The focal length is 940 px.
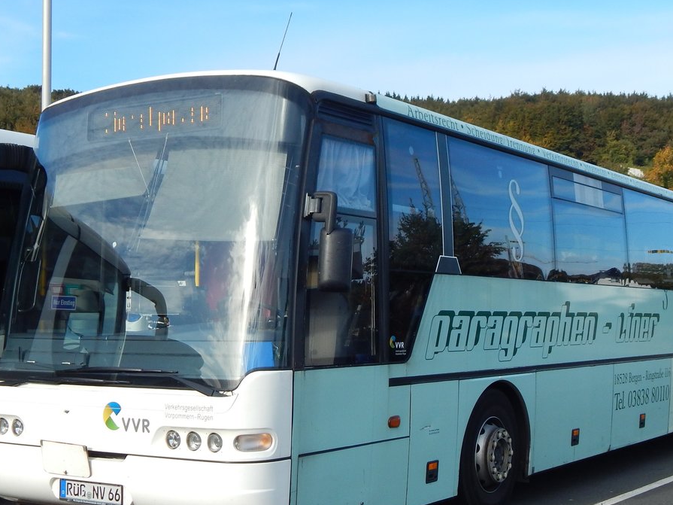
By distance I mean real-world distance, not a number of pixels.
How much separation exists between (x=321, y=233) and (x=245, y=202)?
52 cm

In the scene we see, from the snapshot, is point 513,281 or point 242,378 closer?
point 242,378

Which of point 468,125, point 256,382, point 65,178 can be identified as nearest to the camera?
point 256,382

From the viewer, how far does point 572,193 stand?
9.65 metres

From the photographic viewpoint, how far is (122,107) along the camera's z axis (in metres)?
6.48

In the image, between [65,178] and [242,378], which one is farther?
[65,178]

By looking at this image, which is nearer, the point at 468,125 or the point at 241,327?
the point at 241,327

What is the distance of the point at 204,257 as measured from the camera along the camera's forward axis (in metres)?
5.81

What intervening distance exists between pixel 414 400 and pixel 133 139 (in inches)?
105

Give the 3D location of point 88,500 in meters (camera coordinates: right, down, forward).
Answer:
(-1.54, 1.54, 5.90)

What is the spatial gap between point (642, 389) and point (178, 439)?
6.95m

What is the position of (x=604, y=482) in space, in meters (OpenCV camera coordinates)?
(2.91, 2.48, 10.05)

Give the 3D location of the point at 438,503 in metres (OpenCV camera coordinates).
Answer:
(0.84, 2.06, 7.67)

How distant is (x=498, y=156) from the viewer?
8461mm

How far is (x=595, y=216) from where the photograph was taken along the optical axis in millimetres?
10066

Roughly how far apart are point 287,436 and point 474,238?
2951 millimetres

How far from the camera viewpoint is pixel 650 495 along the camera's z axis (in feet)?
30.0

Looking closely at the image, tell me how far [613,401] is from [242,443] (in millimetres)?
5897

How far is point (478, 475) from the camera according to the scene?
769 cm

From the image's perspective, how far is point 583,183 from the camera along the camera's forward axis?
991cm

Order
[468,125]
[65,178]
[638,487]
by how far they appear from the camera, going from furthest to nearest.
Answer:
[638,487] > [468,125] > [65,178]

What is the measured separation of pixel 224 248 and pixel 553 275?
4.23 m

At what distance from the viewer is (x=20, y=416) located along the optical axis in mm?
6224
